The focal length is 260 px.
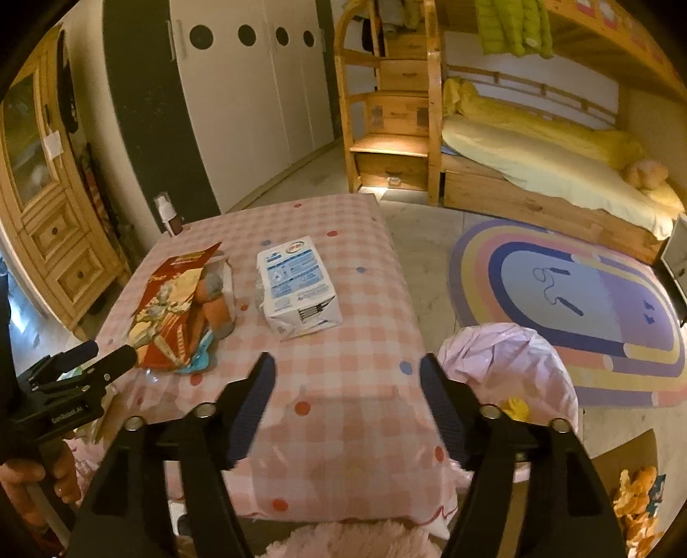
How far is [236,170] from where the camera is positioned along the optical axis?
4.311 ft

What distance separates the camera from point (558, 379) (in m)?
0.319

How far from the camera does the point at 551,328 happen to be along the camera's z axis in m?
0.665

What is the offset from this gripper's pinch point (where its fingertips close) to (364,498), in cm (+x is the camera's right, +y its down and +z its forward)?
(1.1, 10.4, 1.2)

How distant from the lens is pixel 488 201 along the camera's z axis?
3.594 ft

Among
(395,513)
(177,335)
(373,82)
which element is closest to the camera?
(395,513)

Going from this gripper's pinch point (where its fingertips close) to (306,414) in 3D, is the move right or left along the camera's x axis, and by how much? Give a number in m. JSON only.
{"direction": "left", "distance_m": 0.033}

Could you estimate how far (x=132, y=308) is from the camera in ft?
1.006

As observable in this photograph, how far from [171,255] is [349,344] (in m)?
0.372

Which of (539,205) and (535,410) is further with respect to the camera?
(539,205)

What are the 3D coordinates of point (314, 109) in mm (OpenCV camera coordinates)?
(-272, -1514, 1807)

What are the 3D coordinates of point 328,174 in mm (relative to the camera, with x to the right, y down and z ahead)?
(-126, -807, 1695)

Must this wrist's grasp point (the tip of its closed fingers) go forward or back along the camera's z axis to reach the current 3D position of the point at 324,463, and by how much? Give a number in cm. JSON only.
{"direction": "forward", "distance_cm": 3.2}

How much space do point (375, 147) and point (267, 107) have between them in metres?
0.811

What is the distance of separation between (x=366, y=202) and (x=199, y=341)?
0.362 metres

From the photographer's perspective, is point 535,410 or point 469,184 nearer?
point 535,410

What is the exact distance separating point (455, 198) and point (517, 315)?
27.26 inches

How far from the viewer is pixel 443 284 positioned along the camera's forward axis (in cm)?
86.0

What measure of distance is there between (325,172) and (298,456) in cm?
185.5

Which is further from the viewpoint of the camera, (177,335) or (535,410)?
(535,410)

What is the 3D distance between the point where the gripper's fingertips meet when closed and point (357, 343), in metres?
0.108

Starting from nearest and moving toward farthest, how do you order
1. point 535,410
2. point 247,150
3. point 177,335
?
point 177,335, point 535,410, point 247,150

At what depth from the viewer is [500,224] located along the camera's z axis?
109.4 centimetres

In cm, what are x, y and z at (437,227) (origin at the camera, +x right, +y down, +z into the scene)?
(40.2, -29.0, 110.9)

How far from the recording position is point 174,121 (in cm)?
82.9

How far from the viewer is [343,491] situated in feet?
0.476

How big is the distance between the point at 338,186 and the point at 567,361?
1467 millimetres
